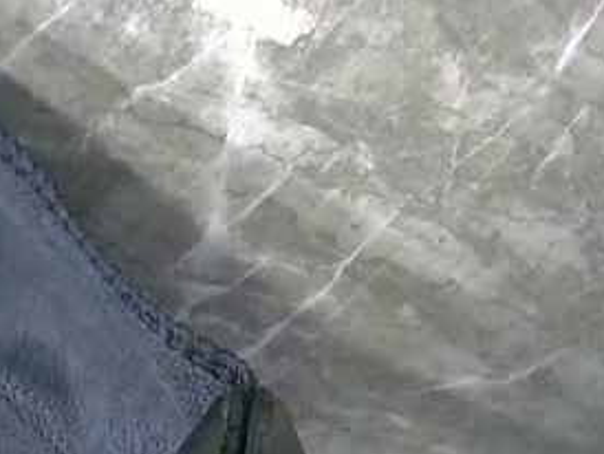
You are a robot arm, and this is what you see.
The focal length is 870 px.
From this vantage point, how far off is the spot at (190, 157)?
A. 19.4cm
B. 35.1cm
A
Please tell me the depth of the spot at (594, 252) as seen from the camera.
A. 18.6cm
B. 30.3cm
A
Range to the spot at (115, 225)?
A. 10.5cm
B. 19.9cm
C. 37.7cm
B
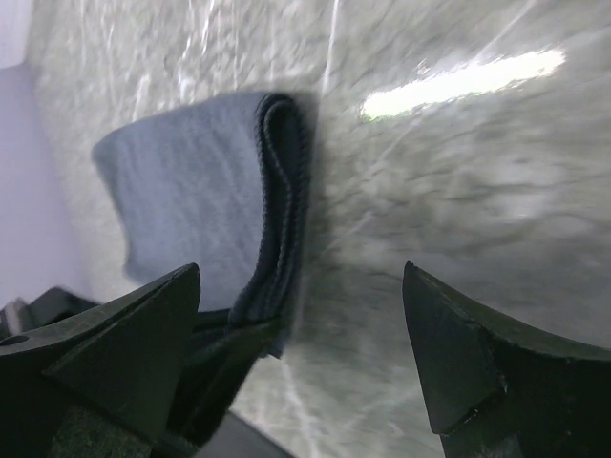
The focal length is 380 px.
From this vantage point, how far off is the spot at (330, 167)?
A. 18.8cm
B. 39.9cm
C. 12.9cm
D. 27.4cm
A
Please tell me the depth of the spot at (408, 55) as seen from the camera.
A. 14.4cm
B. 7.9cm
A
Range to the spot at (514, 162)?
A. 12.6cm
B. 7.7cm
C. 20.8cm
A
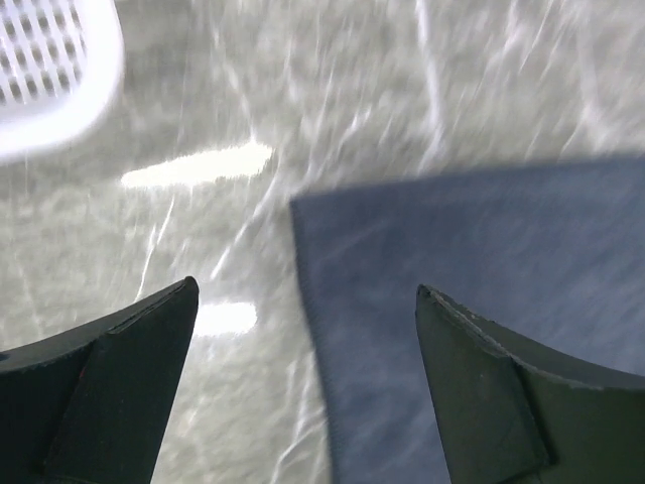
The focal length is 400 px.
From this vantage point, how far off is the spot at (468, 299)?
A. 80.7cm
B. 28.5cm
C. 57.0cm
D. 40.3cm
B
Please tell me the depth of the spot at (457, 52) as seen from the camera.
A. 25.6cm
B. 11.8cm
C. 120.7cm
D. 55.6cm
A
Range to the spot at (88, 71)?
A. 23.6cm
B. 46.3cm
C. 6.1cm
D. 12.1cm
A
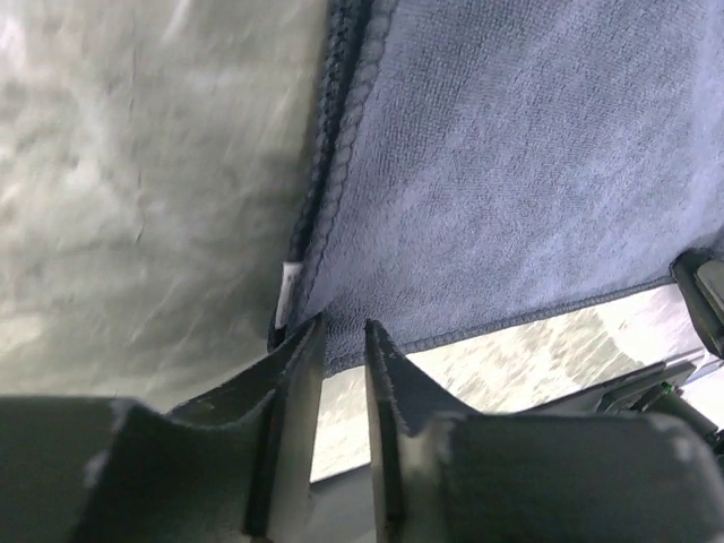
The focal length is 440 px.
From this vantage point, how far off is the spot at (189, 285)?
A. 29.3cm
B. 11.9cm
C. 18.7cm
B
Please tell me the depth of the spot at (224, 258) as seen from the camera.
A. 42.1cm
B. 27.6cm
C. 11.9cm
D. 18.2cm
C
Range to the spot at (473, 209)?
A. 15.7cm
B. 26.0cm
A
